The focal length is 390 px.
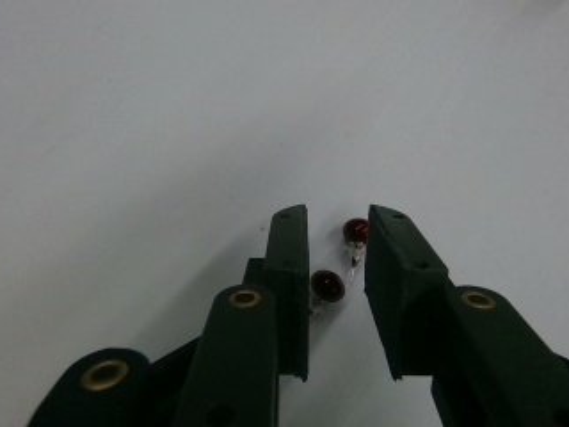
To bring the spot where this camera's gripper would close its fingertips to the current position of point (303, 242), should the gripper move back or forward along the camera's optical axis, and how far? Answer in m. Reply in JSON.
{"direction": "back", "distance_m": 0.027}

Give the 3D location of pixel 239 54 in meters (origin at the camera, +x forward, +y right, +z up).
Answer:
(0.172, -0.020, 0.070)

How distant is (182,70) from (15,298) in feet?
0.348

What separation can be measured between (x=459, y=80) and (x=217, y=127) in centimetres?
10.8

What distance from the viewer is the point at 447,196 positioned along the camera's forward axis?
144 millimetres

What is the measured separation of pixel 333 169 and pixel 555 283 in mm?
89

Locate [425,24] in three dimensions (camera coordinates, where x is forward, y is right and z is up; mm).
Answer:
(181, 68, 91)

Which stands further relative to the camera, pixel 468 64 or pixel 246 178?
pixel 468 64

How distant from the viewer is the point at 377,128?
156 millimetres

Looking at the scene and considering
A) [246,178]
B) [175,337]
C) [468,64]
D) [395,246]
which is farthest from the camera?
[468,64]

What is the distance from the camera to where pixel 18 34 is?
0.175 meters

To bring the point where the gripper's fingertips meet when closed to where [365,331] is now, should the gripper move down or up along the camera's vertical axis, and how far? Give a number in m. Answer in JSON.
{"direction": "down", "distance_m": 0.031}

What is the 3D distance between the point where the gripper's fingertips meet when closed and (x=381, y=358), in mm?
42

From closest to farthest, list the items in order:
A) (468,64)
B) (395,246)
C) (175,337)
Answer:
(395,246), (175,337), (468,64)

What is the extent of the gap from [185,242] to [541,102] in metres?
0.161

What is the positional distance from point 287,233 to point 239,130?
77 millimetres

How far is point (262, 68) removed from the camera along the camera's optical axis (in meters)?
0.168

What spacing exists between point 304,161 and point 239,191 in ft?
0.092

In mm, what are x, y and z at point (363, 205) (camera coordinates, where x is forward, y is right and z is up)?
(142, 29, 3)

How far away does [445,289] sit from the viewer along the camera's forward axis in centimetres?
7.3

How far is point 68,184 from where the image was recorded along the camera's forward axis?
0.145m

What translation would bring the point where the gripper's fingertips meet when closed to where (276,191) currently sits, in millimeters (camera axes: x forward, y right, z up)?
(31, -18, 16)

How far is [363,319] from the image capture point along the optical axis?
125 mm

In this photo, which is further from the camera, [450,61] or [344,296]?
[450,61]

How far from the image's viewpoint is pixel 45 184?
0.145m

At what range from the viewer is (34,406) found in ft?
0.380
